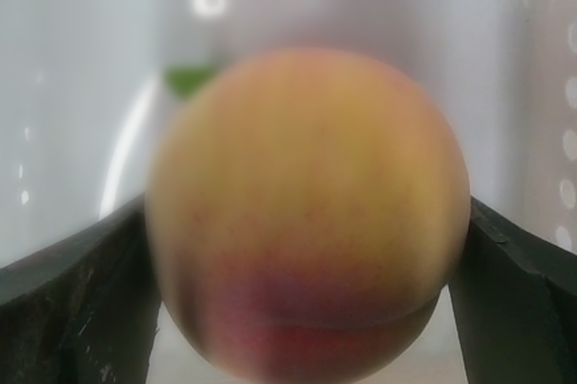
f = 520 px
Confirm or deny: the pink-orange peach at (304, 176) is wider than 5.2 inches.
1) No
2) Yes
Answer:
1)
